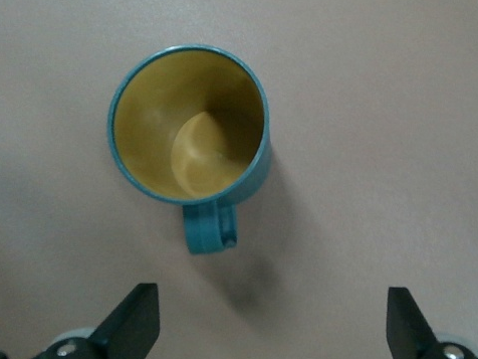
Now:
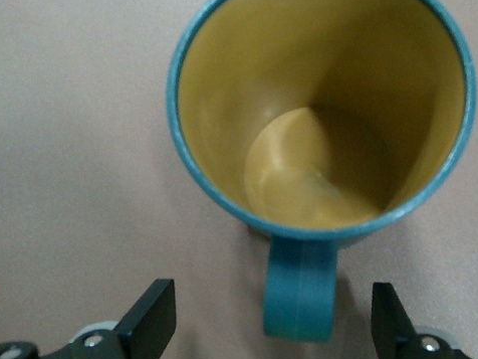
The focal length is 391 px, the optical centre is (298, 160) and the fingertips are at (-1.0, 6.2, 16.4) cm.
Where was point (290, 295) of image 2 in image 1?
[196, 232]
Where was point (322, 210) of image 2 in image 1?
[226, 178]
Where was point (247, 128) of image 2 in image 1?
[166, 137]
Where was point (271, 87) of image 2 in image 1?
[173, 109]
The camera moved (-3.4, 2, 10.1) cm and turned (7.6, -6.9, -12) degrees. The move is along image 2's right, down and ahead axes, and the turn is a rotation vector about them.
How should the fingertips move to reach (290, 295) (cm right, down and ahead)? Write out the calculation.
Match in image 1: (196, 232)
Lens distortion: small
Without the rotation = (196, 232) rotated by (-7.6, 6.9, 12) degrees = (224, 266)
Shift in x = 224 - 290 = -66 px
Pixels from centre = 224 - 298 = -74 px
Depth = (focal length * move right - pixels from centre * move ahead) / shift = (391 * (-3.4) - (-74) * 10.1) / (-66) = (-1329.4 - (-747.4)) / (-66) = -582 / (-66) = 8.8 cm
Right of the camera = (x - centre x) * depth / focal length = (290 - 298) * 8.8 / 391 = -0.2 cm
Down from the camera = (y - centre y) * depth / focal length = (295 - 160) * 8.8 / 391 = 3.0 cm
Offset = (right, down, depth) - fingertips = (-0.2, 3.0, 8.8) - (-1.0, 6.2, 16.4) = (0.8, -3.2, -7.6) cm
If I closed now, would that point be between the fingertips? no
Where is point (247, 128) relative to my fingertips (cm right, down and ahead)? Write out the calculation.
Match in image 1: (166, 137)
Lens distortion: small
Without the rotation = (166, 137) rotated by (-7.6, 6.9, 12) degrees = (219, 167)
Shift in y = 167 - 128 = 39 px
Pixels from centre = 167 - 160 = 7 px
Depth = (focal length * move down - pixels from centre * move ahead) / shift = (391 * 2 - 7 * 10.1) / 39 = (782 - 70.7) / 39 = 711.3 / 39 = 18.2 cm
Right of the camera = (x - centre x) * depth / focal length = (247 - 298) * 18.2 / 391 = -2.4 cm
Down from the camera = (y - centre y) * depth / focal length = (128 - 160) * 18.2 / 391 = -1.5 cm
Offset = (right, down, depth) - fingertips = (-2.4, -1.5, 18.2) - (-1.0, 6.2, 16.4) = (-1.4, -7.7, 1.8) cm
If I closed now, would that point be between the fingertips? no
